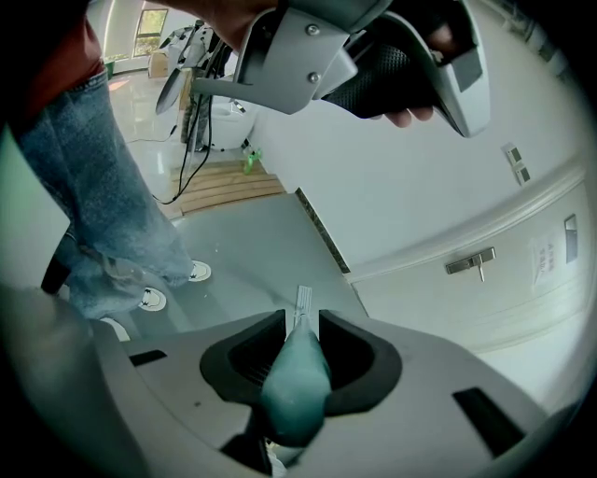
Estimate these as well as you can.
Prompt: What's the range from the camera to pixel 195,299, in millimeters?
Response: The depth is 701 millimeters.

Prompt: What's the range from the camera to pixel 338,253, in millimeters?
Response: The depth is 1404 millimeters.

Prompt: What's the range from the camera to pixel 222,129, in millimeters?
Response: The depth is 1395 millimeters.

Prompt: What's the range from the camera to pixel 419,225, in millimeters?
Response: The depth is 811 millimeters.

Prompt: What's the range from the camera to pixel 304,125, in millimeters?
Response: The depth is 1164 millimeters.

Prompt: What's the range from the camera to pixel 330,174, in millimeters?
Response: The depth is 1178 millimeters.

